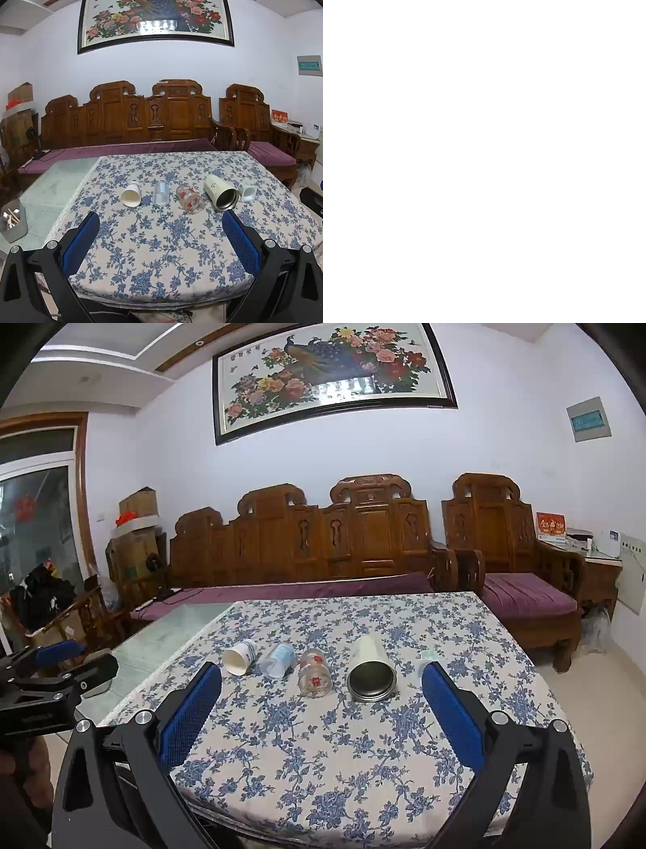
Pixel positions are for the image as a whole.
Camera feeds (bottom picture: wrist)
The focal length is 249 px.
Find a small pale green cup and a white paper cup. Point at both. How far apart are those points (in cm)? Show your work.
Small pale green cup: at (428, 656), depth ≈ 45.6 cm
White paper cup: at (240, 657), depth ≈ 54.5 cm
Gap in the image plane ≈ 40.5 cm
Depth gap = 54.5 − 45.6 = 8.9 cm
Total distance = √(gap in the image plane² + depth gap²) = √(40.5² + 8.9²) = 41.5 cm
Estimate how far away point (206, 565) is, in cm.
187.0
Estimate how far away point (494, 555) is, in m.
1.310
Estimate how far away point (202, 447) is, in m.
1.640
